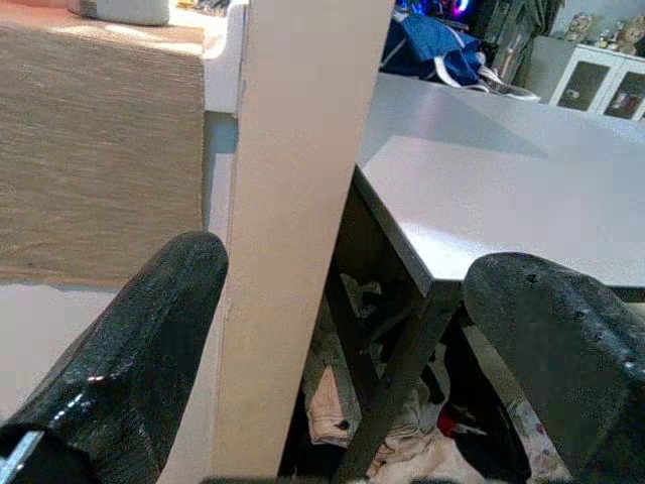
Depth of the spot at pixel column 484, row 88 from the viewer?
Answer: 947 millimeters
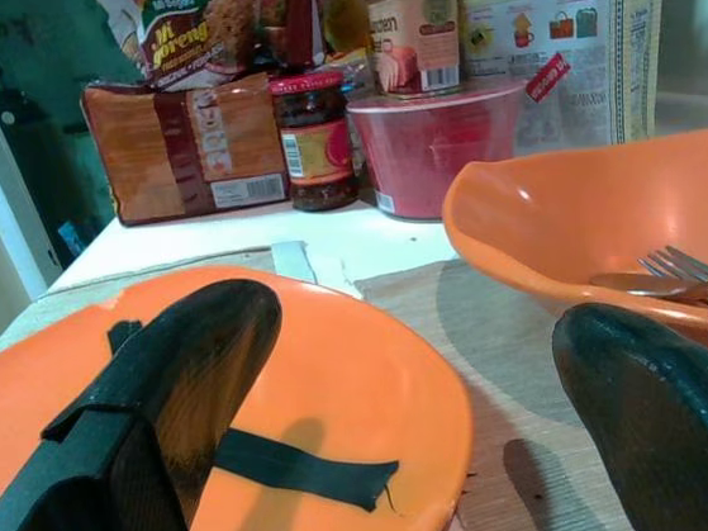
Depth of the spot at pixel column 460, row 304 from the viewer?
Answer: 245 millimeters
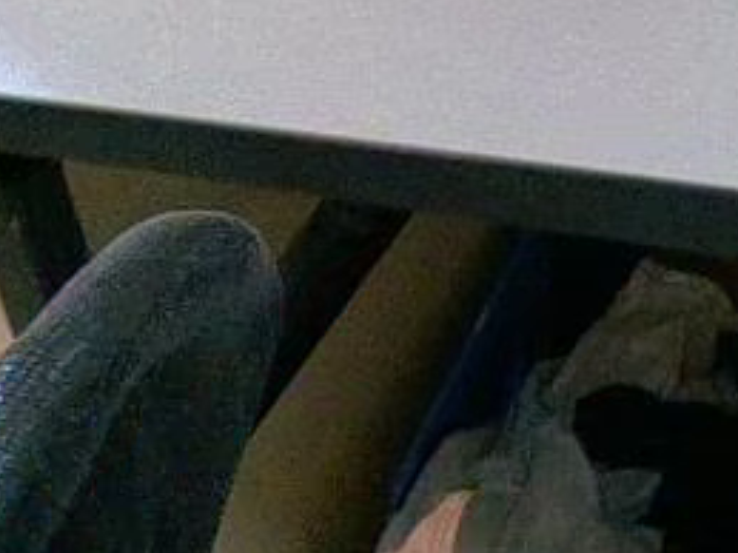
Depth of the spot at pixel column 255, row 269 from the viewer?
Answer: 99 millimeters
